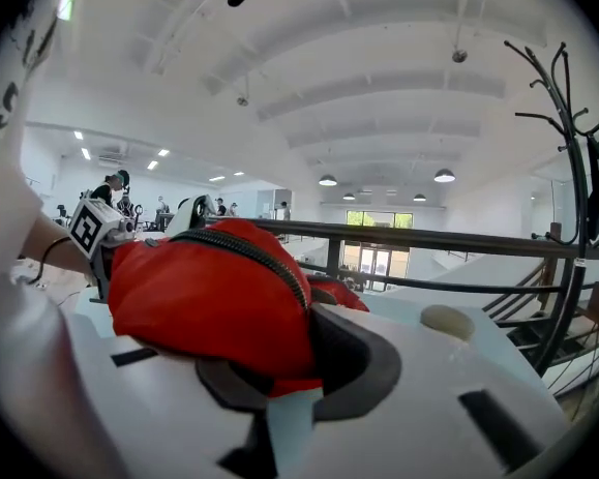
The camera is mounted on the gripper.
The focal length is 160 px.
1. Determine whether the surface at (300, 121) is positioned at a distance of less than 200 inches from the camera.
yes
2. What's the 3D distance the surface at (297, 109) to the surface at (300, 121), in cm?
66.2 centimeters
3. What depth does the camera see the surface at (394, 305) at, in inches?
19.8 inches
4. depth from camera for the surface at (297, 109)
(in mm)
2930 millimeters
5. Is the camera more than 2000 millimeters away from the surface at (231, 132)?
yes
